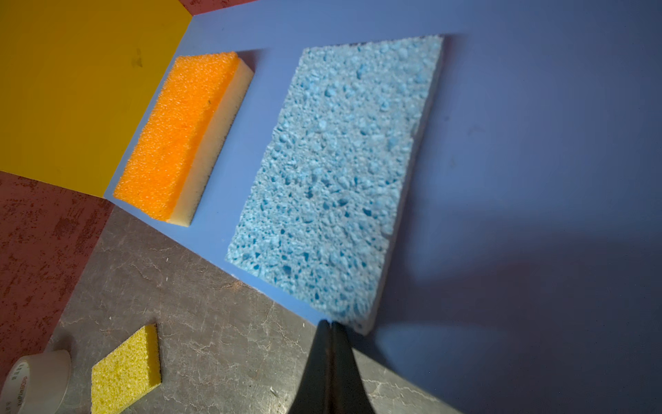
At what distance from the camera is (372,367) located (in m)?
0.216

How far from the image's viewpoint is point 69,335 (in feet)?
1.384

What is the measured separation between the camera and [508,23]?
10.7cm

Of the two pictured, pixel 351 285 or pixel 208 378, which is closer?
pixel 351 285

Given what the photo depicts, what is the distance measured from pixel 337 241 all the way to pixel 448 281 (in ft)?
0.145

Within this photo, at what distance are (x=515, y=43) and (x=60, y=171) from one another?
1.066 feet

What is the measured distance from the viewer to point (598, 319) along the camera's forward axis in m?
0.069

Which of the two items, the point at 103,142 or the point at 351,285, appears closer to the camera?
the point at 351,285

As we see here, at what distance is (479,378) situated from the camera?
77mm

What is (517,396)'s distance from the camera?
72 millimetres

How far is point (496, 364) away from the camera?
76 millimetres

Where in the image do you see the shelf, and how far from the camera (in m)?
[537, 143], 0.089 m

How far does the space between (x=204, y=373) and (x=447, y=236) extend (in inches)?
13.12

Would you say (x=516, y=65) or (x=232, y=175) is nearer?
(x=516, y=65)

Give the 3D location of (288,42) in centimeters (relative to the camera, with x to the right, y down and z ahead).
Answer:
(-2.8, -10.8, 17.0)

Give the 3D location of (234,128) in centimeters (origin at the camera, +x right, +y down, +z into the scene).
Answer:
(-6.7, -4.9, 16.8)

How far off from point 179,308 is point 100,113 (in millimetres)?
252

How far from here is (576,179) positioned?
0.266 ft
